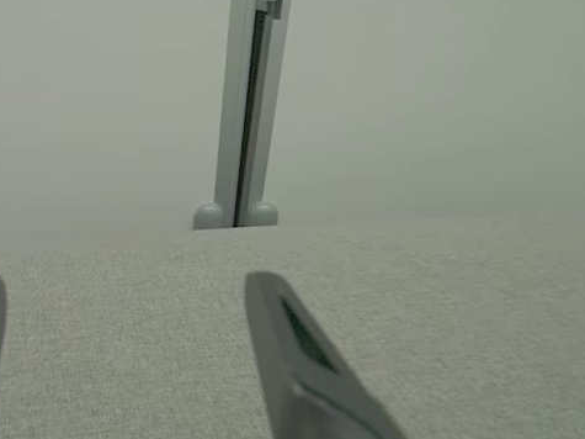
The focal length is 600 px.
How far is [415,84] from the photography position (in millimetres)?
816

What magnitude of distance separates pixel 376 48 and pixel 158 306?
532mm

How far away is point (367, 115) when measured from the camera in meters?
0.813

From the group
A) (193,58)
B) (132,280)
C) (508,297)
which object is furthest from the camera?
(193,58)

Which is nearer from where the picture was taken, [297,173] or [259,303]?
[259,303]

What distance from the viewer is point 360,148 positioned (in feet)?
2.728

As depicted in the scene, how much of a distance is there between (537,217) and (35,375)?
0.429 meters

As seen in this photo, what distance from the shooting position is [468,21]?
2.624 feet

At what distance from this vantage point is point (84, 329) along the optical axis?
308mm

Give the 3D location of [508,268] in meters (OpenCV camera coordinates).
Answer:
(0.138, 0.033, 0.442)

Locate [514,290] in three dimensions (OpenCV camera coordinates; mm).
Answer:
(132, 44, 409)

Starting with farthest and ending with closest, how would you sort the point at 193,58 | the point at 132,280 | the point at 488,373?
the point at 193,58
the point at 132,280
the point at 488,373

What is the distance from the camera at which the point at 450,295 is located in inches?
15.42

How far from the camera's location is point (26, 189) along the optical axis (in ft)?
2.276

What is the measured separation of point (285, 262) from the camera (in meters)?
0.414

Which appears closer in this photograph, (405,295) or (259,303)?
(259,303)

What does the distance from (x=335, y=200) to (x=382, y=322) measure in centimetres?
50.9

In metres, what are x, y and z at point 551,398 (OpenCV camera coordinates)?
(0.118, 0.084, 0.312)

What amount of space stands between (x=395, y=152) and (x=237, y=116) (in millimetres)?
222

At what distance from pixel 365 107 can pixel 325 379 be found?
74.4 centimetres

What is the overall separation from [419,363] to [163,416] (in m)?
0.134

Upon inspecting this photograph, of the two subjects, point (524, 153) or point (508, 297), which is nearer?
point (508, 297)

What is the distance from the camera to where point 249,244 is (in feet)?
1.441
